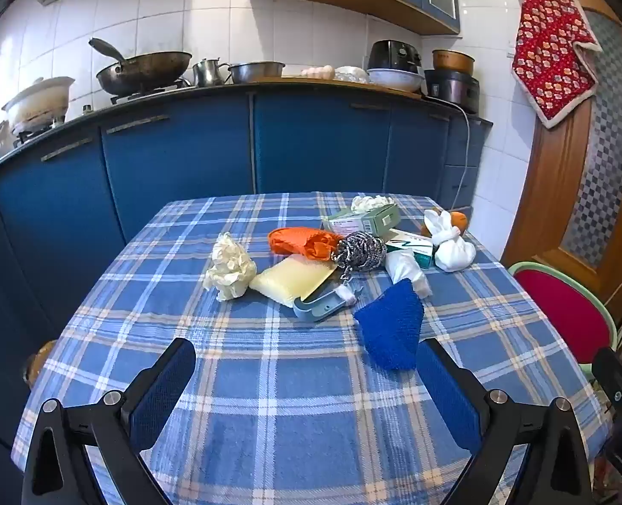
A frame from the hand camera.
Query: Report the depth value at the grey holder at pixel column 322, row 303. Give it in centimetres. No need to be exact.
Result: 24 cm
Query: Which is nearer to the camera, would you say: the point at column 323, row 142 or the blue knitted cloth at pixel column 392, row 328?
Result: the blue knitted cloth at pixel column 392, row 328
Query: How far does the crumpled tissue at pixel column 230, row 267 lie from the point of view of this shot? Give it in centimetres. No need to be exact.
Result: 23 cm
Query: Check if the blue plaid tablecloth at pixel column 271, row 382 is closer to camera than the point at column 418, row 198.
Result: yes
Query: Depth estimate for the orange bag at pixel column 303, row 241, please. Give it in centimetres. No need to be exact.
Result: 27 cm
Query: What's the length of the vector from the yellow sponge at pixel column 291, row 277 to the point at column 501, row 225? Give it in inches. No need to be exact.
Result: 57 in
